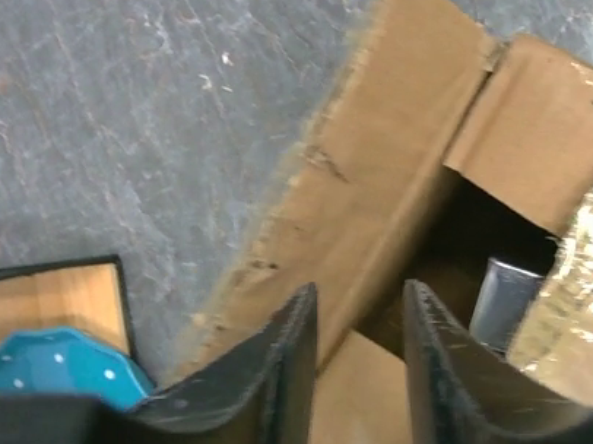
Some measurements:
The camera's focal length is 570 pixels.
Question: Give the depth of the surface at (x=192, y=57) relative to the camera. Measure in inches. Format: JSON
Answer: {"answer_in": 18.1}

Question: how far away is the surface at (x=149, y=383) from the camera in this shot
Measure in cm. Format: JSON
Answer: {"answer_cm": 47.2}

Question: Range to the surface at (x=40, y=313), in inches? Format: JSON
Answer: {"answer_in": 20.0}

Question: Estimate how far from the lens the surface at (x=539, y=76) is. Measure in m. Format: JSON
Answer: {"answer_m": 0.175}

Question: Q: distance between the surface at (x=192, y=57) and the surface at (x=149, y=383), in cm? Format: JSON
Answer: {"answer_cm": 26.0}

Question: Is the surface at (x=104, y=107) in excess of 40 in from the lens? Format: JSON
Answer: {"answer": false}

